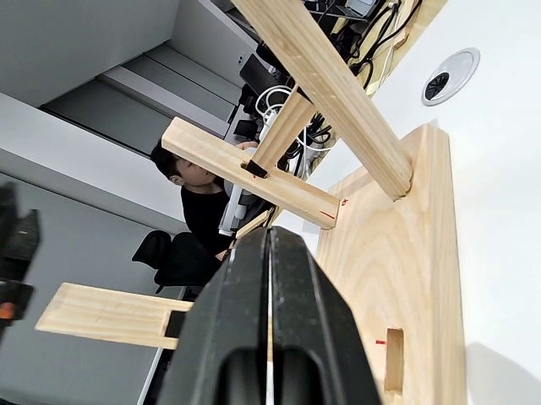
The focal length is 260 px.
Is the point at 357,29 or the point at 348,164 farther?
the point at 357,29

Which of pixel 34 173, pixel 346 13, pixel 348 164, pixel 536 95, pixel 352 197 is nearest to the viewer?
pixel 536 95

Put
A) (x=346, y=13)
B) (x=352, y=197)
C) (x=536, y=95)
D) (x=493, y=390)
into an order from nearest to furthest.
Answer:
(x=493, y=390)
(x=536, y=95)
(x=352, y=197)
(x=346, y=13)

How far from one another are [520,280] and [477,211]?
0.171 ft

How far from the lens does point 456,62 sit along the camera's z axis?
0.810 feet

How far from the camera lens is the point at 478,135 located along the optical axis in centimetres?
19.4

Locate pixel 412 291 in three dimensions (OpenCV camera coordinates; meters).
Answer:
(0.088, 0.046, 0.159)

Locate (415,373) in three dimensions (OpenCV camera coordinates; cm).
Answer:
(7.9, 8.5, 13.9)

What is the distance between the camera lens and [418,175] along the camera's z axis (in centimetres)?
19.2

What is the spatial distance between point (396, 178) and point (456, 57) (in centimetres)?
16.4

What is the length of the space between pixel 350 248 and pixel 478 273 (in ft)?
0.314

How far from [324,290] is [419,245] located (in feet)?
0.438

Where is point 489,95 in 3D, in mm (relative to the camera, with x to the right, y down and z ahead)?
(171, -95, 199)

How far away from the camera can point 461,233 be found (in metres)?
0.174

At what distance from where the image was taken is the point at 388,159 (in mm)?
186

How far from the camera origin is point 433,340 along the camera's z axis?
0.140 m

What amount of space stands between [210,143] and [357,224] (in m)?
0.170

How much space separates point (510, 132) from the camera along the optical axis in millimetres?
172

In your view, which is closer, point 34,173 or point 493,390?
point 493,390

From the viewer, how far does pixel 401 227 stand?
18.8 centimetres

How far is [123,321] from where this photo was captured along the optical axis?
0.233 m

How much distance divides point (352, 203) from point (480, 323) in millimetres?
142

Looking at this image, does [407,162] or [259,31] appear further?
[407,162]
